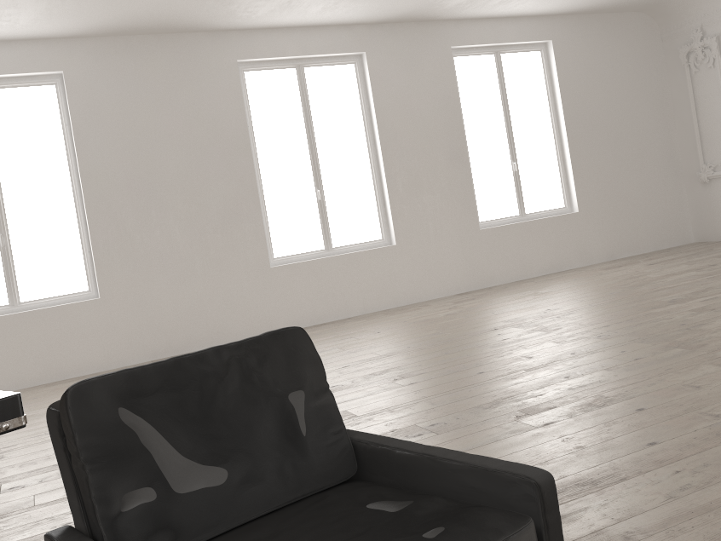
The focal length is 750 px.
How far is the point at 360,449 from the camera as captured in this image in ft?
7.88

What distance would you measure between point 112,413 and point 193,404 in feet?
0.75

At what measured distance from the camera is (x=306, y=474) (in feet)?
7.43

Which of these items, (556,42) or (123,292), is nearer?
(123,292)

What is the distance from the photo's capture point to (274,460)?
7.31 ft

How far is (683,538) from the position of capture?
8.80ft

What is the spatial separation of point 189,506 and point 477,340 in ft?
16.7

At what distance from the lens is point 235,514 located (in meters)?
2.11

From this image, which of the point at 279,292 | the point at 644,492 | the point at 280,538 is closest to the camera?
the point at 280,538

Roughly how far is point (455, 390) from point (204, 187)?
4.98 metres

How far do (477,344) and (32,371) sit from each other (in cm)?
494

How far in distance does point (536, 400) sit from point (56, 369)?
586 centimetres

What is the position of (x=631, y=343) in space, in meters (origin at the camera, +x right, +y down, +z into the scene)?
(2.06, 0.55, 5.77)

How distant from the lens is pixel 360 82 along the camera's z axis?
10.1 m

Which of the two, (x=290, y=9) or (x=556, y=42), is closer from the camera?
(x=290, y=9)

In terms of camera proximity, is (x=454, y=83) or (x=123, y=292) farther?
(x=454, y=83)

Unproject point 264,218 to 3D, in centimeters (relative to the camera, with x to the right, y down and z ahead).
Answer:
(-122, -66, 953)

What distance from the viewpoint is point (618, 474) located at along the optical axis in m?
3.34

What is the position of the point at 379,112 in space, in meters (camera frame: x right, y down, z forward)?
(0.26, -2.13, 10.04)

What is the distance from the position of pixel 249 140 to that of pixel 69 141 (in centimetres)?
210

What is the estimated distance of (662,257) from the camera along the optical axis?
35.8 feet

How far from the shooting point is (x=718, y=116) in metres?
11.4

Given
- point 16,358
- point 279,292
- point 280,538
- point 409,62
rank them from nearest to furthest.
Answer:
point 280,538 → point 16,358 → point 279,292 → point 409,62
